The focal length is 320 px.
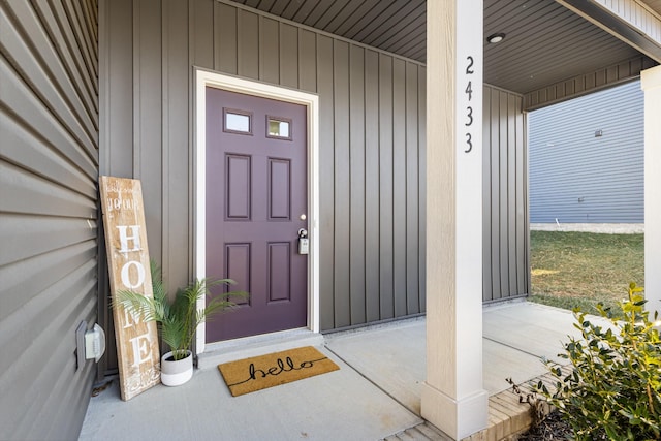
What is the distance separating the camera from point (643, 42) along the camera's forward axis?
8.03 ft

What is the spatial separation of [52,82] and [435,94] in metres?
1.57

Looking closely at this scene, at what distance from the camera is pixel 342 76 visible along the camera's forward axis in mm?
2883

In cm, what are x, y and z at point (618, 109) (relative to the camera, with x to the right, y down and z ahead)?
(652, -250, 726)

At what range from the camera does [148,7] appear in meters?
2.15

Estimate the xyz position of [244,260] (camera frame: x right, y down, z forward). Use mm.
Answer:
(-673, 314, 2498)

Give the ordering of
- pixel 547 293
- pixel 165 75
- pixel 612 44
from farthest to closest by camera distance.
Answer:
1. pixel 547 293
2. pixel 612 44
3. pixel 165 75

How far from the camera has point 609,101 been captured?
24.2 feet

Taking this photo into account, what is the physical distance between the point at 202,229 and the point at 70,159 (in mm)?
1028

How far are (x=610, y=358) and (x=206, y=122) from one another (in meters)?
2.64

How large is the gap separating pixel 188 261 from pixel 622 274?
664cm

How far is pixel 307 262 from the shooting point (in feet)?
9.04

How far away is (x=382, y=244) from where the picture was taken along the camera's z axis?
309 centimetres

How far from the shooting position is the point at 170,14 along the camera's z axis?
2.21 metres

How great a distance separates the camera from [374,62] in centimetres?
305

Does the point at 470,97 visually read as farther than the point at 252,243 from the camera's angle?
No

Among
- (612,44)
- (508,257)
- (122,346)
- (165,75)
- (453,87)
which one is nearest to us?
(453,87)

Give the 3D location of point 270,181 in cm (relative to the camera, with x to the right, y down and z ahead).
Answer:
(-49, -32, 258)

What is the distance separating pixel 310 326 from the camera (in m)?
2.73

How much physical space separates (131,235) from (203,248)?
48cm

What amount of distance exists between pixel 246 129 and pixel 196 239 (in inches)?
36.2

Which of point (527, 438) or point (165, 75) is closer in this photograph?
point (527, 438)

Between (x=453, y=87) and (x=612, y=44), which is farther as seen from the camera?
(x=612, y=44)
